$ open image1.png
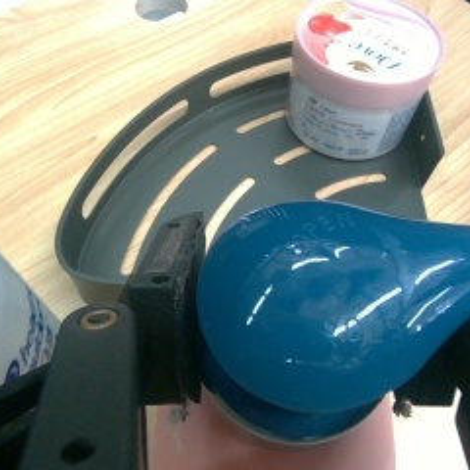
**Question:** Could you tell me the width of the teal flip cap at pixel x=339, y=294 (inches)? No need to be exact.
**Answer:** approximately 2 inches

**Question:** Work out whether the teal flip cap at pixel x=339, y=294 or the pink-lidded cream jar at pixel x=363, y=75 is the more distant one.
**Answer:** the pink-lidded cream jar

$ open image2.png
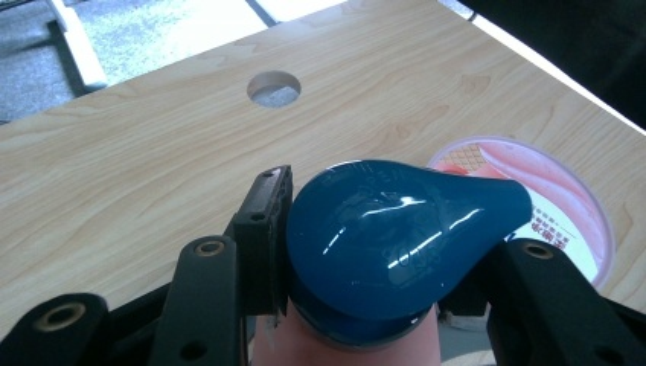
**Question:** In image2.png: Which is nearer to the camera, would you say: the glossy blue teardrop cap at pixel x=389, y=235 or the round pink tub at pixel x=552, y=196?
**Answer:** the glossy blue teardrop cap

